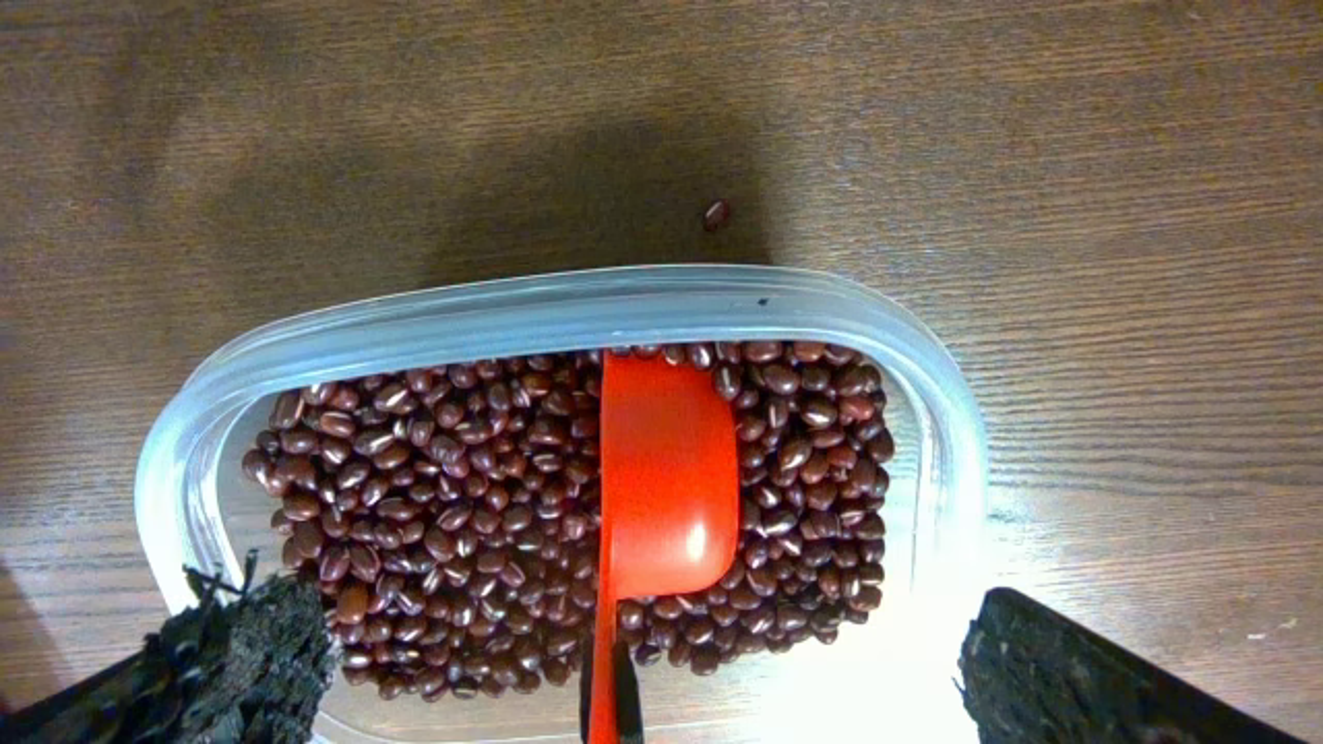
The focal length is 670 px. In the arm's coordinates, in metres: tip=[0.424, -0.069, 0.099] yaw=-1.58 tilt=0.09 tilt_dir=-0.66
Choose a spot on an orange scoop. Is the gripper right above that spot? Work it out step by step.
Orange scoop: pixel (668, 422)
Where the gripper would land: (645, 468)
Error right in the image ≈ 0.005 m
Error up in the image ≈ 0.007 m
Image right, in the arm's axes = (cos(yaw), sin(yaw)) = (cos(-1.58), sin(-1.58)) = (-0.009, -1.000)
Image up, in the arm's axes = (-sin(yaw), cos(yaw)) = (1.000, -0.009)
Move = error right × image right + error up × image up = 0.005 × (-0.009, -1.000) + 0.007 × (1.000, -0.009) = (0.007, -0.005) m
Goal = tip + move = (0.424, -0.069) + (0.007, -0.005) = (0.431, -0.074) m
Length of the move = √(0.007² + (-0.005)²) = 0.009 m
Lined up (within 0.02 m)? 0.009 < 0.02, so yes
